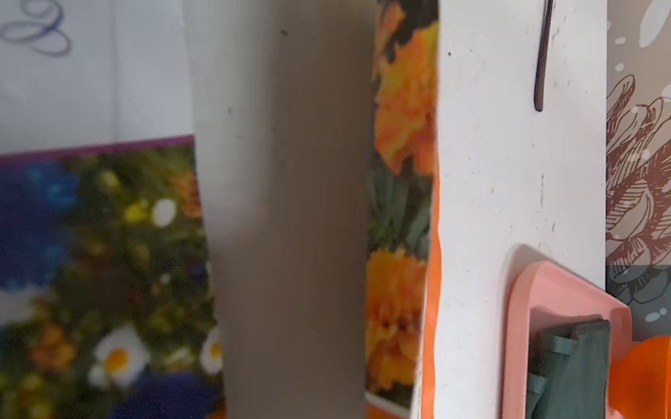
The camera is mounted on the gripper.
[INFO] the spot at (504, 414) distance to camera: 210 mm
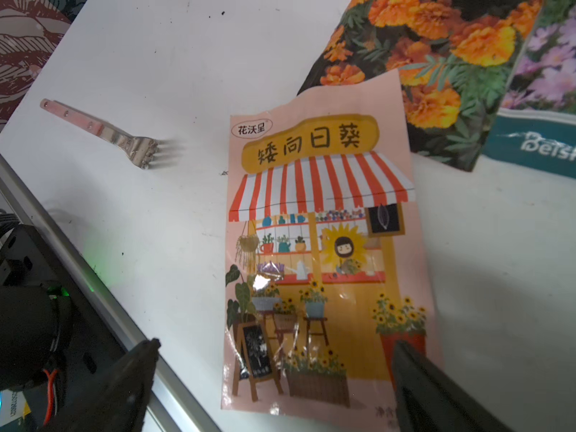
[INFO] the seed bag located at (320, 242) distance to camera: 139 mm
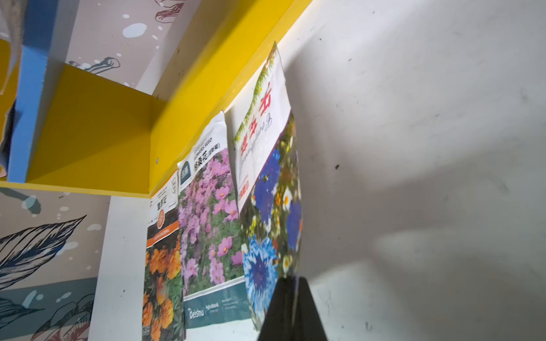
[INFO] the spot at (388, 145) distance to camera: 110 mm
